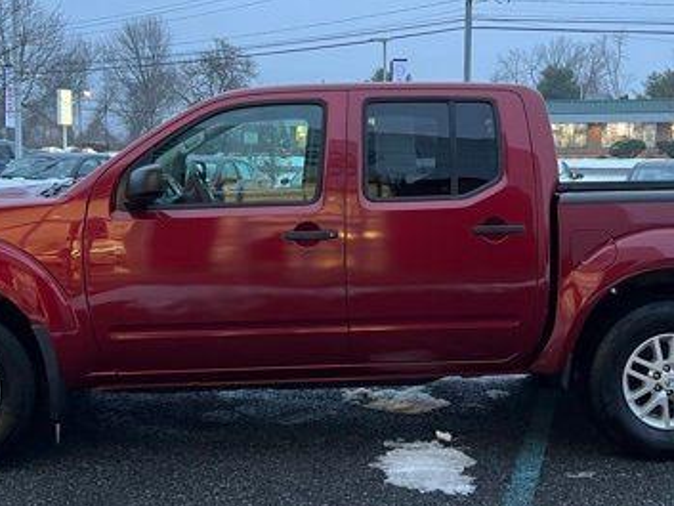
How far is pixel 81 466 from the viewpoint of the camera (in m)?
4.67

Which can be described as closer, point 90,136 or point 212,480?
point 212,480

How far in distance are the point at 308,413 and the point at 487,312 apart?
1.50m

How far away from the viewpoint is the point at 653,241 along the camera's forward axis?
179 inches

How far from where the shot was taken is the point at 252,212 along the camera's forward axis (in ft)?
14.6

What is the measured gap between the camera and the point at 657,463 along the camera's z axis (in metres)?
4.70

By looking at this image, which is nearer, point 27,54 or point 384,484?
point 384,484

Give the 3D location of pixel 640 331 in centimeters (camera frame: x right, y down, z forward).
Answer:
(149, 38, 463)

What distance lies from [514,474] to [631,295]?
1.07 metres

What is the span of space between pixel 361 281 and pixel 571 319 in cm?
105

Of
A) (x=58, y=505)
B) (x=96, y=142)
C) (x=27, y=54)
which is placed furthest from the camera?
(x=96, y=142)

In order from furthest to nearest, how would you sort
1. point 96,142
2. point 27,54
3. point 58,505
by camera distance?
point 96,142
point 27,54
point 58,505

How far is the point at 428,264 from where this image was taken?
4.48 meters

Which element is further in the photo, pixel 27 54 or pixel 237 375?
pixel 27 54

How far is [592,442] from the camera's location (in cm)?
504

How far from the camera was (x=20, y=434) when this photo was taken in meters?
4.56

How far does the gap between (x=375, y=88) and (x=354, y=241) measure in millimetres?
777

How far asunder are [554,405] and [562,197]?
1.68 metres

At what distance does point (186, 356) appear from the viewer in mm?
4511

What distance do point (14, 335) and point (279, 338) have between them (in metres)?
1.27

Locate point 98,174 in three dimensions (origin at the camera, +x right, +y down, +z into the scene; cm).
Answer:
(-113, -37, 445)

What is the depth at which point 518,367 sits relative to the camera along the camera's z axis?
187 inches

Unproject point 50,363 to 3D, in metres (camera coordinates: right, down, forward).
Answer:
(-1.33, 0.51, 4.40)
